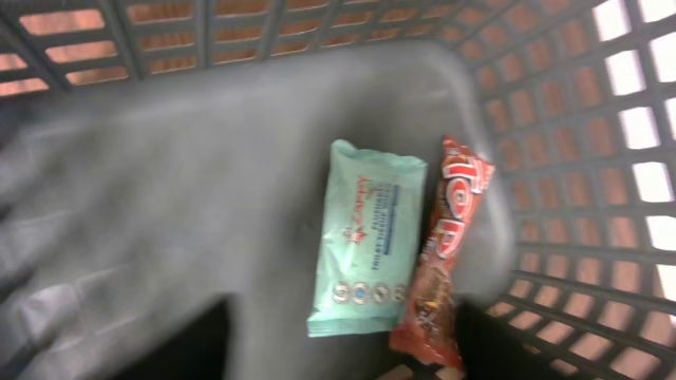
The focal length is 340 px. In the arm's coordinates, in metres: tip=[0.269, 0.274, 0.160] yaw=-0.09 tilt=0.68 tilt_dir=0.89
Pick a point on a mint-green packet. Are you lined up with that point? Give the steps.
Mint-green packet: at (376, 179)
Spot straight below the gripper: (250, 259)
Offset right in the image ≈ 0.081 m
Offset up in the image ≈ 0.055 m
Image right, in the arm's axes = (cos(yaw), sin(yaw)) = (cos(-0.09), sin(-0.09)) = (0.996, -0.090)
Image up, in the arm's axes = (-sin(yaw), cos(yaw)) = (0.090, 0.996)
Move = offset right × image right + offset up × image up = 0.081 × (0.996, -0.090) + 0.055 × (0.090, 0.996) = (0.086, 0.047) m
Target = tip + move = (0.269, 0.274) + (0.086, 0.047) = (0.355, 0.321) m
Distance to move = √(0.086² + 0.047²) = 0.098 m
Lined up (within 0.02 m)? 0.098 ≥ 0.02, so no
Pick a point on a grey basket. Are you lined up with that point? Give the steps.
Grey basket: at (568, 59)
Spot straight below the gripper: (250, 259)
Offset right in the image ≈ 0.192 m
Offset up in the image ≈ 0.136 m
Image right, in the arm's axes = (cos(yaw), sin(yaw)) = (cos(-0.09), sin(-0.09)) = (0.996, -0.090)
Image up, in the arm's axes = (-sin(yaw), cos(yaw)) = (0.090, 0.996)
Move = offset right × image right + offset up × image up = 0.192 × (0.996, -0.090) + 0.136 × (0.090, 0.996) = (0.203, 0.118) m
Target = tip + move = (0.269, 0.274) + (0.203, 0.118) = (0.472, 0.392) m
Distance to move = √(0.203² + 0.118²) = 0.235 m
Lined up (within 0.02 m)? 0.235 ≥ 0.02, so no
